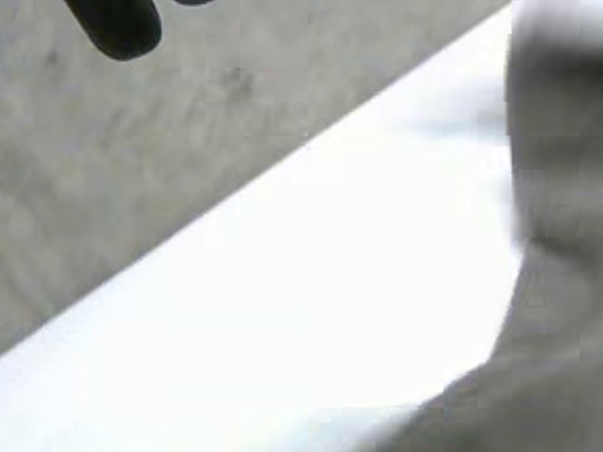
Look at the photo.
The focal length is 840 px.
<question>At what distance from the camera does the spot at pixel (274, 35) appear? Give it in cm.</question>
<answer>68.9 cm</answer>
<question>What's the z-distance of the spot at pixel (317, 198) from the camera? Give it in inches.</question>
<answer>23.2 in</answer>
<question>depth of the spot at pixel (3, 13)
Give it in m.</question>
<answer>0.591 m</answer>
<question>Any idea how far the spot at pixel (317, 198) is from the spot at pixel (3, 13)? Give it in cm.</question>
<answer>23.8 cm</answer>
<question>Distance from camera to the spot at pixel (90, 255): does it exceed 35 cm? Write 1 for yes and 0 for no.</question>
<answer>1</answer>
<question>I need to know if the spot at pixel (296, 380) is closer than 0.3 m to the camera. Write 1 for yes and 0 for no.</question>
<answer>0</answer>
